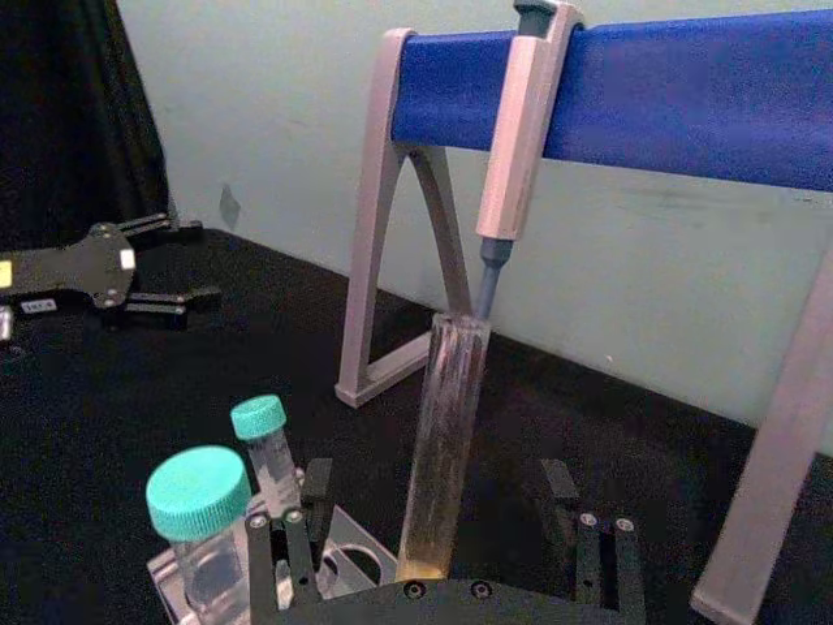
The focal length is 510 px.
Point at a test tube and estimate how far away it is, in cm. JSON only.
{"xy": [452, 380], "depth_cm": 15.7}
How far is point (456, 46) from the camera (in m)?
0.317
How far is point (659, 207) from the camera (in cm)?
37.6
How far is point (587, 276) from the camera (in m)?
0.436
